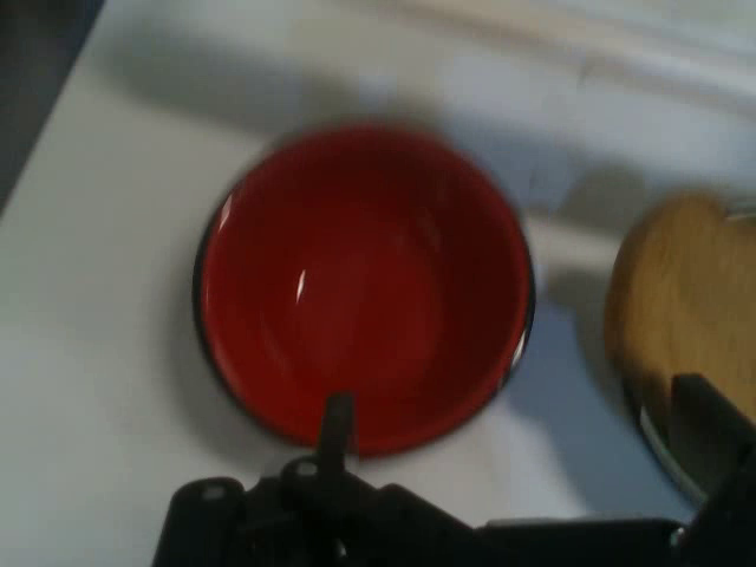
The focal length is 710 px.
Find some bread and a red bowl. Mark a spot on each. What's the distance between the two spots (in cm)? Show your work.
Bread: pixel (685, 307), depth ≈ 30.8 cm
Red bowl: pixel (364, 284), depth ≈ 37.6 cm
Gap in the image plane ≈ 13.9 cm
Depth gap = 37.6 - 30.8 = 6.8 cm
Straight-line distance = √(gap in the image plane² + depth gap²) = √(13.9² + 6.8²) = 15.5 cm
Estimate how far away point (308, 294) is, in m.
0.373
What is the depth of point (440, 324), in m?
0.369
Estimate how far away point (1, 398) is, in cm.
35.5
